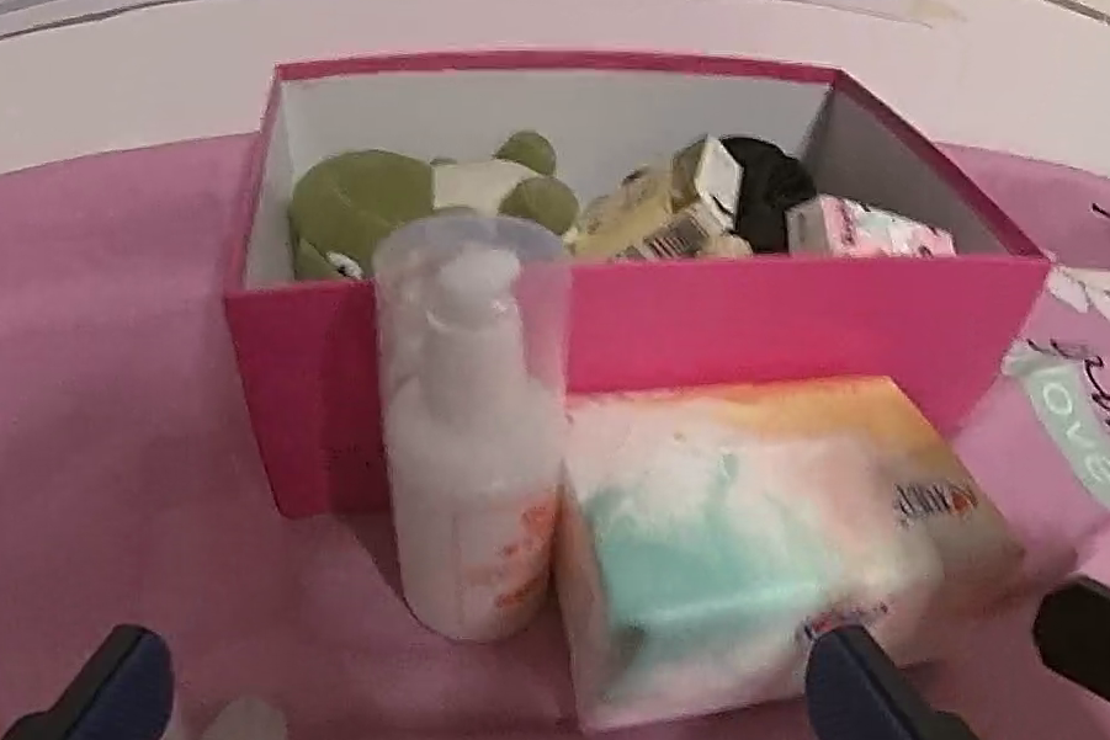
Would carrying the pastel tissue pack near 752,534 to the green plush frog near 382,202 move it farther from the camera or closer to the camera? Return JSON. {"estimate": "farther"}
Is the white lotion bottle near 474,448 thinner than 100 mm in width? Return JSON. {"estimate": true}
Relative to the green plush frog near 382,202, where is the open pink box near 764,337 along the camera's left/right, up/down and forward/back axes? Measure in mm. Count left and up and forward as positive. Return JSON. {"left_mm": -127, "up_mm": -63, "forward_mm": -79}
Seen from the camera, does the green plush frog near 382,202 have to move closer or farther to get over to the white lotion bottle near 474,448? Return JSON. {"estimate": "closer"}
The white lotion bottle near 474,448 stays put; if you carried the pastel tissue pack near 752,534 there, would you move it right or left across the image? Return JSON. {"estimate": "left"}
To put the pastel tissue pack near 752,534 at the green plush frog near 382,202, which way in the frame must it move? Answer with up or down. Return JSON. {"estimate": "up"}
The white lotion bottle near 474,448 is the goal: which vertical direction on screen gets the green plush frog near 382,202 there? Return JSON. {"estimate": "down"}
